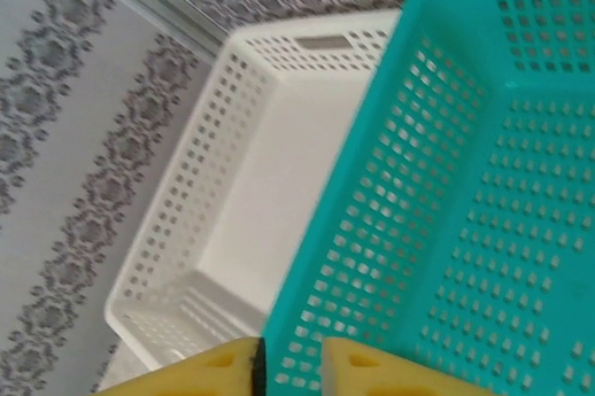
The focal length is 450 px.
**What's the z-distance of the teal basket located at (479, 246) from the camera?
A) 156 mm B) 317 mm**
B)

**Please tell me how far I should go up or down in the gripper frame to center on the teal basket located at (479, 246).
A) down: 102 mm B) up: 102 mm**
A)

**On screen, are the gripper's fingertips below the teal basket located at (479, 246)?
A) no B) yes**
B)

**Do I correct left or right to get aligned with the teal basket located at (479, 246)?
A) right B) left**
A)

